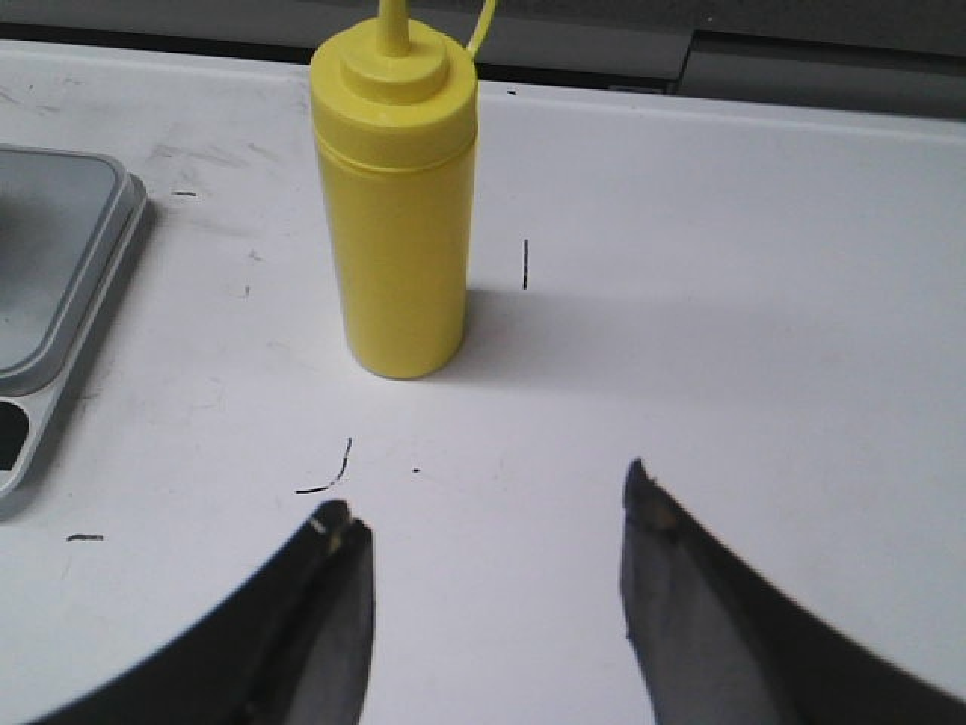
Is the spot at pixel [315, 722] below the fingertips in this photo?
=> yes
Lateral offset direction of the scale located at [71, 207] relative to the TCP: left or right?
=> left
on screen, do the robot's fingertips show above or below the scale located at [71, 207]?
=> below
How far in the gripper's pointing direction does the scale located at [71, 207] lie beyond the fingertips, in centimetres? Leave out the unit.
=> 28.7
